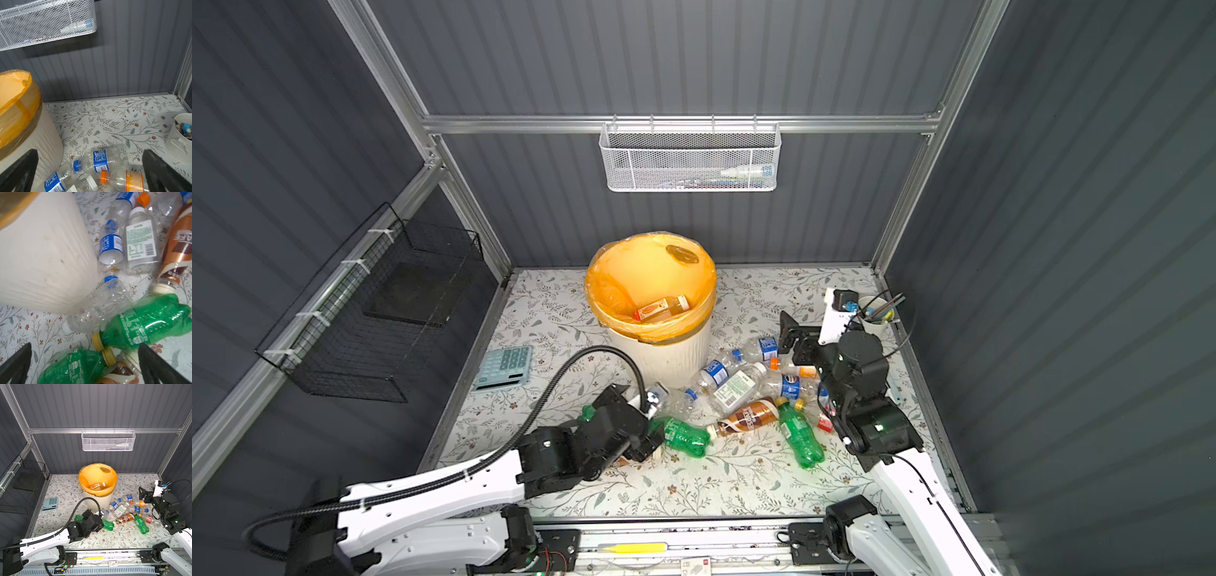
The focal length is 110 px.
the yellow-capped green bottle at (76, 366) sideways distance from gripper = left 1.3 cm
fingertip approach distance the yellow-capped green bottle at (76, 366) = 6.2 cm
